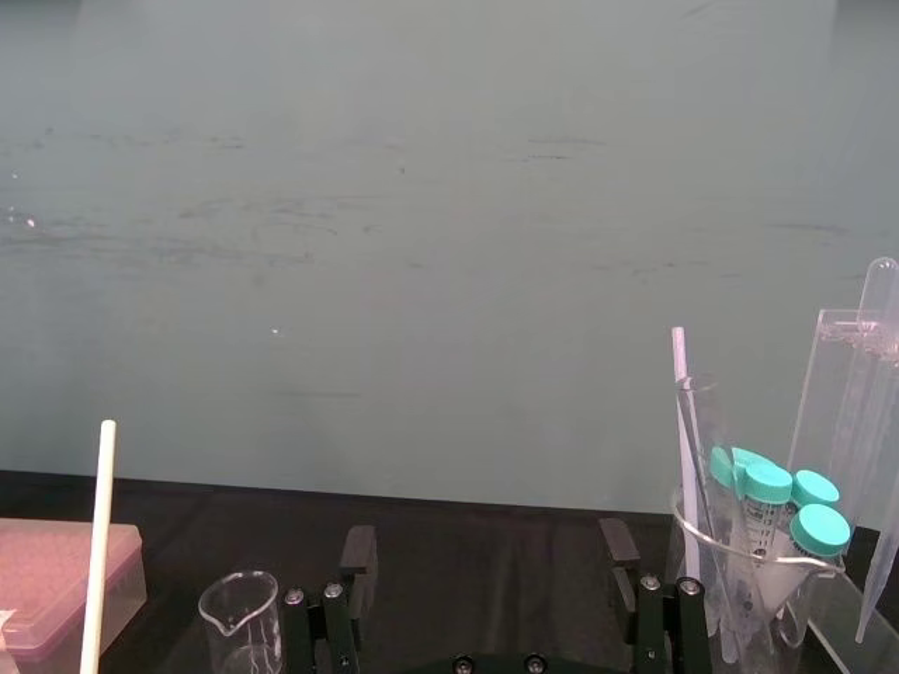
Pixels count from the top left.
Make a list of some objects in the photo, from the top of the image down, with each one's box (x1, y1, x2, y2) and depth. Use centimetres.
white stick: [671, 327, 700, 579]; 32.4 cm
clear test tube: [678, 376, 778, 673]; 28.8 cm
white stick: [80, 420, 117, 674]; 19.1 cm
clear test tube: [705, 445, 739, 663]; 27.1 cm
clear test tube: [737, 462, 794, 556]; 26.3 cm
small glass beaker: [667, 490, 844, 674]; 27.9 cm
clear test tube: [759, 504, 850, 612]; 24.4 cm
pink plastic box: [0, 518, 146, 674]; 30.2 cm
small glass beaker: [198, 571, 282, 674]; 30.0 cm

